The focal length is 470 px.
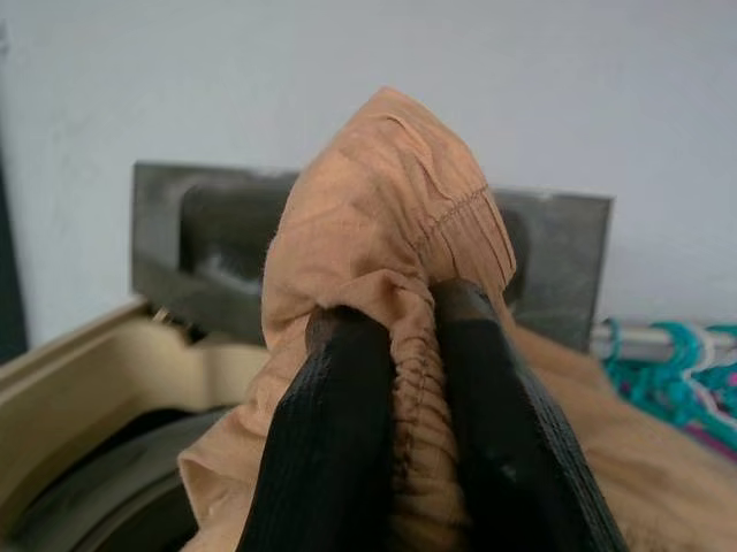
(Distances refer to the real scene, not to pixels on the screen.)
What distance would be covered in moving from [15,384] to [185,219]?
0.19 meters

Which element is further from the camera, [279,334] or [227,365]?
[227,365]

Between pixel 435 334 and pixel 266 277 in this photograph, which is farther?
pixel 266 277

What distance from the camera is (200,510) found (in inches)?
4.04

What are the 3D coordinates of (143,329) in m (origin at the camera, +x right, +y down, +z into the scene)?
(-0.224, 0.057, 0.455)

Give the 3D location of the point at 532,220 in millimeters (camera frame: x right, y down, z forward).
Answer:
(117, -37, 335)

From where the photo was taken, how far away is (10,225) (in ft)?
2.37

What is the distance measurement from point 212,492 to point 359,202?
0.07 m

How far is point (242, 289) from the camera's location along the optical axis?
0.43 metres

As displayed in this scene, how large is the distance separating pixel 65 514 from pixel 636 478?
1.381 ft

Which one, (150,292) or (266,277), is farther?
(150,292)

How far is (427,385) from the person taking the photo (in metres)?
0.06

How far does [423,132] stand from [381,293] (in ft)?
0.17

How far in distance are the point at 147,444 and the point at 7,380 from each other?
0.419ft

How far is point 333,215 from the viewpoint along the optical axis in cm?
9.6

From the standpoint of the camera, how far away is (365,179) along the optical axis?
9.9cm

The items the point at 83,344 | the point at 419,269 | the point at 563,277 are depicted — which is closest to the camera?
the point at 419,269

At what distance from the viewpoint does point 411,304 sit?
7.6cm

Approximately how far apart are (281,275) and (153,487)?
389 mm

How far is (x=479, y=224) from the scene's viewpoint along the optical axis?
107 millimetres

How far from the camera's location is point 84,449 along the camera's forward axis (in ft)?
1.36

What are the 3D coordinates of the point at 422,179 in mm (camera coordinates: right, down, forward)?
(11, -20, 102)

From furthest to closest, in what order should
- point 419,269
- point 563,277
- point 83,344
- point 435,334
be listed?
1. point 83,344
2. point 563,277
3. point 419,269
4. point 435,334
